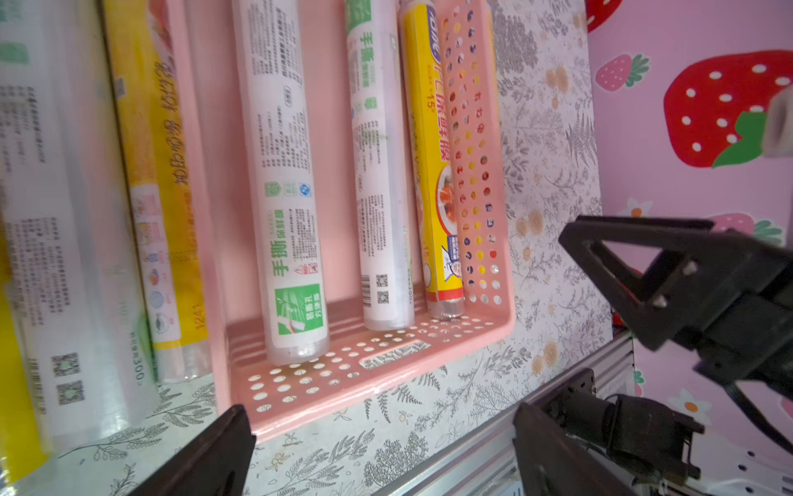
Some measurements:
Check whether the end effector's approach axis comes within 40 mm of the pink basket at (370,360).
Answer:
No.
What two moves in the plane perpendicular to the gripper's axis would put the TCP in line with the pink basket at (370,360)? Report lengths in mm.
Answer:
14 left; 78 down
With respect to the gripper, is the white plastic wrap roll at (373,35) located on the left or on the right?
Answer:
left
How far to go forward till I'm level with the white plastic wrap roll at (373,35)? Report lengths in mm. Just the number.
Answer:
235
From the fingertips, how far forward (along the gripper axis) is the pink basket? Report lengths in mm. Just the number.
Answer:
96
